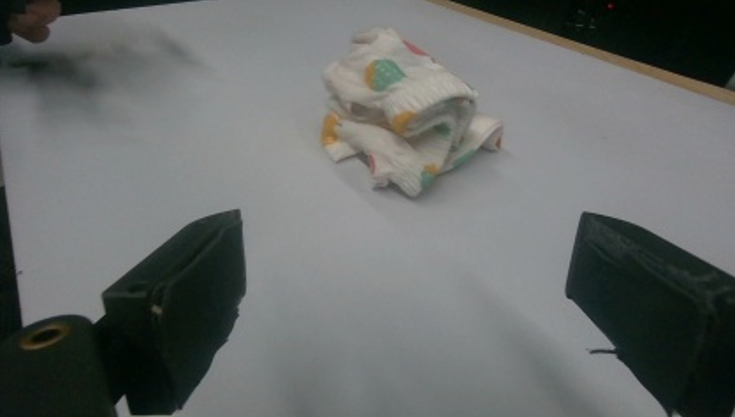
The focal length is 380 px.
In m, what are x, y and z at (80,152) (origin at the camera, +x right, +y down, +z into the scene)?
(-0.187, -0.037, 0.246)

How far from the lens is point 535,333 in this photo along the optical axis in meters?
0.162

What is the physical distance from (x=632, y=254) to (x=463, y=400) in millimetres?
93

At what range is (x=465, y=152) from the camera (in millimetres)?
240

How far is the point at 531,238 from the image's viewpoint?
7.98 inches

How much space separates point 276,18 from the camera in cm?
46.0

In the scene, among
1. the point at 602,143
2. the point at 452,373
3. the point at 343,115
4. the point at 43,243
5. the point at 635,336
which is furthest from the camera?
the point at 602,143

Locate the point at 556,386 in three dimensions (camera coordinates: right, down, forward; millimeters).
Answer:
(73, 68, 146)

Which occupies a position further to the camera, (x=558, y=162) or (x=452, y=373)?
(x=558, y=162)

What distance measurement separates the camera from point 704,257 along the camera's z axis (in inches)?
7.76

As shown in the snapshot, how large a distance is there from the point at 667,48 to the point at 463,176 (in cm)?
164.7

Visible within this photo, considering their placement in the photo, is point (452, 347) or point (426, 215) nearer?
point (452, 347)

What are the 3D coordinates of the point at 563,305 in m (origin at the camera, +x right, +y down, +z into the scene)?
(0.089, 0.044, 0.173)

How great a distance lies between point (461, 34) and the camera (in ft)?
1.453

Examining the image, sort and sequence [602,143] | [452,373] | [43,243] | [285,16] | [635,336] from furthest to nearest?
[285,16] → [602,143] → [43,243] → [452,373] → [635,336]

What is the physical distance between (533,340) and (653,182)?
0.159 metres

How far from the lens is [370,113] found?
222 millimetres

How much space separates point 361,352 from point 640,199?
7.67 inches

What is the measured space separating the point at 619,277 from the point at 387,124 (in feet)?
0.523

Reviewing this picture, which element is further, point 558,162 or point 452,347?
point 558,162

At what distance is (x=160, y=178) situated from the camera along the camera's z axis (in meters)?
0.229

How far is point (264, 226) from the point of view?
0.203m

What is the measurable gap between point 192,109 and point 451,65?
0.239m
